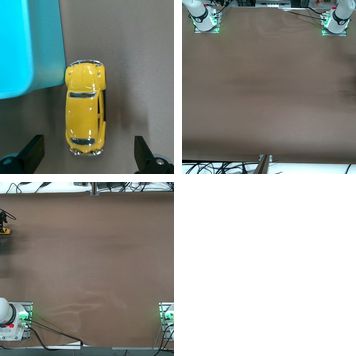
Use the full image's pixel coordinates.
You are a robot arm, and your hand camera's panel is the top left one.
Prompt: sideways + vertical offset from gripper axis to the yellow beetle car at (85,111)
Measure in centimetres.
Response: left: 0.4, up: 3.1

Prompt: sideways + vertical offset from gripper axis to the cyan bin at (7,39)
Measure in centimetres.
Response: left: 11.5, up: 11.4

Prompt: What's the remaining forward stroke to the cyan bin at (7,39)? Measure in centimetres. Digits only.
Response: 5.2

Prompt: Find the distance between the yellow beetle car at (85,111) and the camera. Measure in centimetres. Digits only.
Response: 16.2

